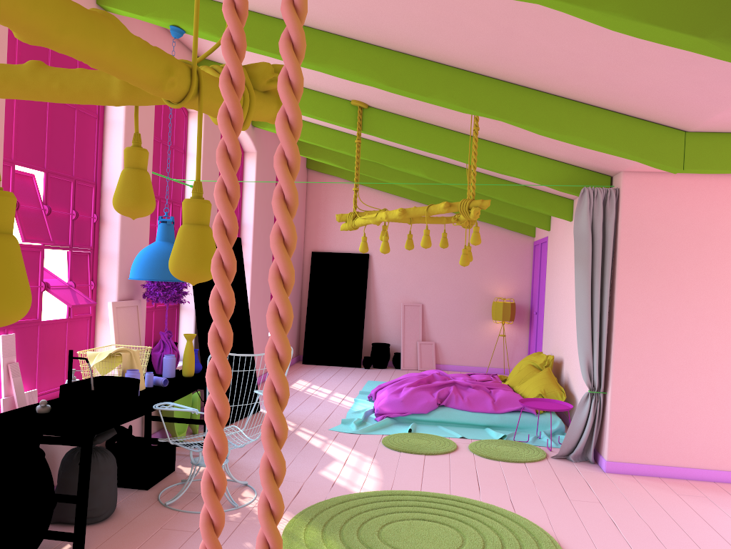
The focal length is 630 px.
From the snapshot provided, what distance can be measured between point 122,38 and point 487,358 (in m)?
11.7

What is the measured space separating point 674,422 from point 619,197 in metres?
2.23

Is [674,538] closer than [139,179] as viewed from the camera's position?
No

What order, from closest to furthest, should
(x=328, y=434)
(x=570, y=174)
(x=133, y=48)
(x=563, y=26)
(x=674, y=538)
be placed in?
(x=133, y=48) < (x=563, y=26) < (x=674, y=538) < (x=570, y=174) < (x=328, y=434)

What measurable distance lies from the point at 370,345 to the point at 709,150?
8.69m

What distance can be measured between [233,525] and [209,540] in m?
4.51

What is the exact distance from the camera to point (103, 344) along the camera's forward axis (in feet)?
18.3

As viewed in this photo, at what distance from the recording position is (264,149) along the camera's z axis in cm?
968

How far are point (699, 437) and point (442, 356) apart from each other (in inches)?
257

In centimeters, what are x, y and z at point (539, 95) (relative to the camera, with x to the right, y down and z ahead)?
(126, -135, 458)

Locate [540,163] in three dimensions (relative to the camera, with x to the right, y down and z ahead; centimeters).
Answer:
(181, -122, 655)

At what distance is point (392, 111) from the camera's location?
6.66 metres

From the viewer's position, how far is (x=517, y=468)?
6161mm

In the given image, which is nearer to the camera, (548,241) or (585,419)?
(585,419)

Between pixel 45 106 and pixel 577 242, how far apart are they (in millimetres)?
4885

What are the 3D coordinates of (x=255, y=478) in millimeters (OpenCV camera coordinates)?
(-952, 1708, 5503)

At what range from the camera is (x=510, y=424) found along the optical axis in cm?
768

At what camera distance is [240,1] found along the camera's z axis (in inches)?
13.5

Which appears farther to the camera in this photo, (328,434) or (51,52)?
(328,434)

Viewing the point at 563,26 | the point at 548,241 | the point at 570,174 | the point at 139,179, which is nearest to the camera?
the point at 139,179

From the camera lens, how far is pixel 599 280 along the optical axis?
6.21 metres

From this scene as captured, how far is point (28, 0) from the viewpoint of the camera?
0.88 m

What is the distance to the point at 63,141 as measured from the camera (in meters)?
5.04
